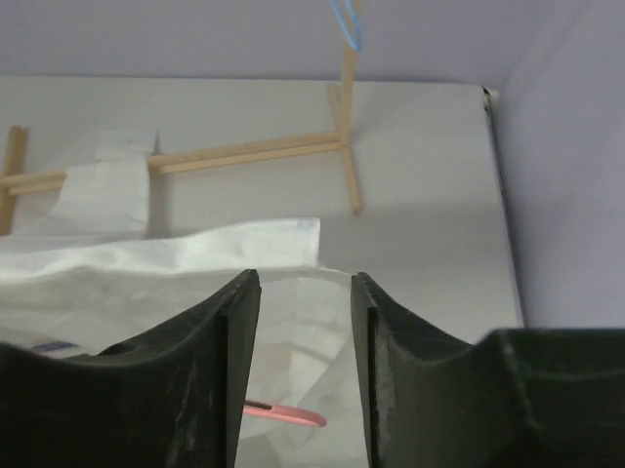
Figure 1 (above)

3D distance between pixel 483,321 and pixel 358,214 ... 0.252 m
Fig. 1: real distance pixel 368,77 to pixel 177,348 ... 0.772 m
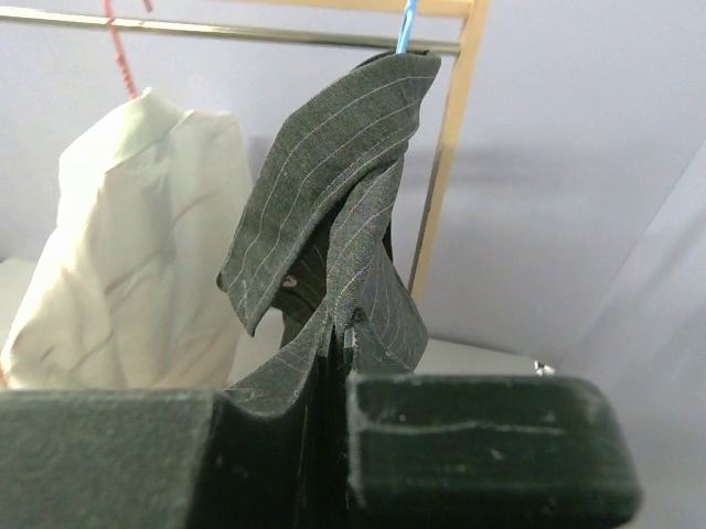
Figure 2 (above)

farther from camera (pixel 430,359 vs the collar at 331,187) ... pixel 430,359
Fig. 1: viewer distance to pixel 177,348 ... 0.072 m
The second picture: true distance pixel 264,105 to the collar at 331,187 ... 0.506 m
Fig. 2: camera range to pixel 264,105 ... 0.609 m
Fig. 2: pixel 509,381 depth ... 0.034 m
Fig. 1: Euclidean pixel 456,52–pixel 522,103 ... 0.151 m
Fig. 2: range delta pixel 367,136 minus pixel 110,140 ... -0.198 m
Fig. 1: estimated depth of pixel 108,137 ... 0.712 m
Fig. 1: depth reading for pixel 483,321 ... 0.571 m
